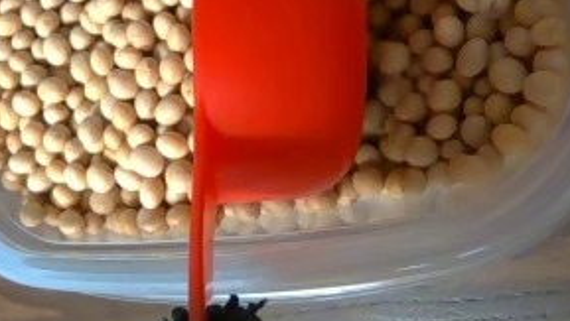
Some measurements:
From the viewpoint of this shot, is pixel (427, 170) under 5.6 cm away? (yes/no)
No.
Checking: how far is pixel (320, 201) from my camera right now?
13.4 cm.
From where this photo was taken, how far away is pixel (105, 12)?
15.3 cm.
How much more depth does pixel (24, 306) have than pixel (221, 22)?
14.1 cm.
